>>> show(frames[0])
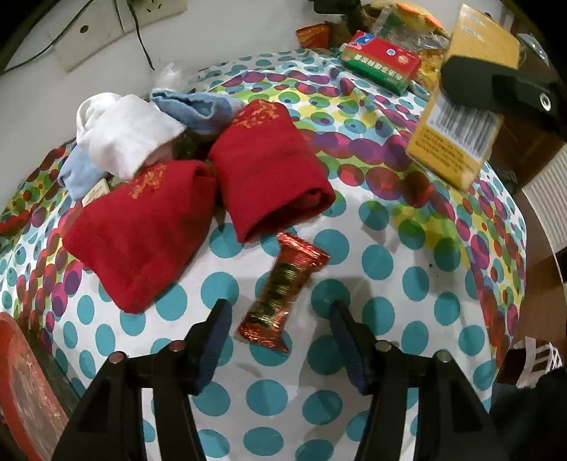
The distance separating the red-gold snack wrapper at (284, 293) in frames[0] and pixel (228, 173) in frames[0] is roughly eight centimetres.
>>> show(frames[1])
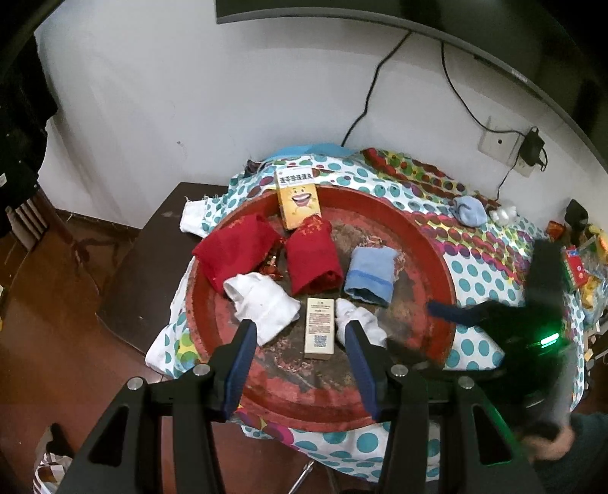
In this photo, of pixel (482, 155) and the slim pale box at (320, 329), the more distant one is pixel (482, 155).
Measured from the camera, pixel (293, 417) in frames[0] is ten centimetres away.
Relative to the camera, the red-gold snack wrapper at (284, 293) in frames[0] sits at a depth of twelve centimetres.
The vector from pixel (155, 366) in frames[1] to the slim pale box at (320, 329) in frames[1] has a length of thirty-five centimetres.
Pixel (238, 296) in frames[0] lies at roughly twelve centimetres from the camera.
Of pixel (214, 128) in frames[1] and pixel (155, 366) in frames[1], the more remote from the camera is pixel (214, 128) in frames[1].
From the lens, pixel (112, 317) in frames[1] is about thirty-eight centimetres away.
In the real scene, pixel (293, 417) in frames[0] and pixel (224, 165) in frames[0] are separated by sixteen centimetres, point to point.
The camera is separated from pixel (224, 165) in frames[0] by twelve centimetres.
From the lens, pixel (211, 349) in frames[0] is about eight centimetres away.
